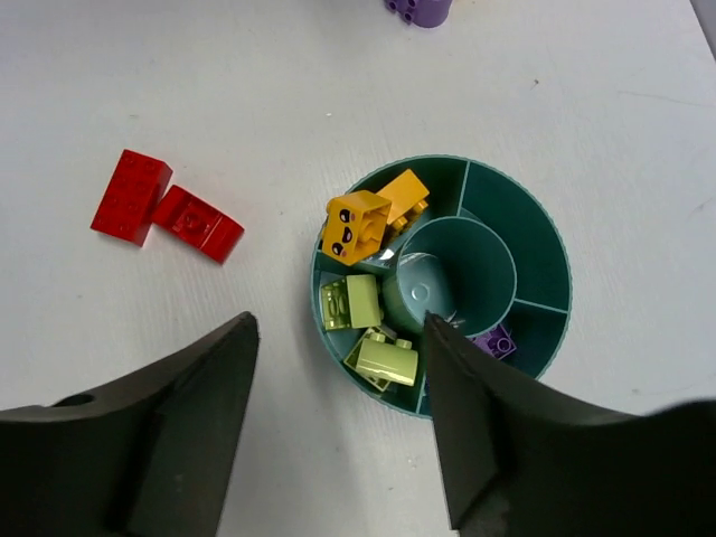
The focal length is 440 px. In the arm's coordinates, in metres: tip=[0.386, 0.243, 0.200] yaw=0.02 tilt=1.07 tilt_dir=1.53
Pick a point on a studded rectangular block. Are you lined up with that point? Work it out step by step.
Studded rectangular block: pixel (140, 178)
Where the gripper would land, going straight down: (329, 337)
Gap right in the picture ≈ -0.137 m
Gap up in the picture ≈ 0.115 m
Picture right, in the arm's axes = (cos(yaw), sin(yaw)) = (cos(0.02), sin(0.02)) = (1.000, 0.020)
Picture up, in the arm's axes = (-sin(yaw), cos(yaw)) = (-0.020, 1.000)
Move = gap right × picture right + gap up × picture up = -0.137 × (1.000, 0.020) + 0.115 × (-0.020, 1.000) = (-0.139, 0.112) m
Goal = tip + move = (0.386, 0.243) + (-0.139, 0.112) = (0.247, 0.355) m
Distance to move = √((-0.139)² + 0.112²) = 0.179 m
Lined up (within 0.02 m)? 0.179 ≥ 0.02, so no
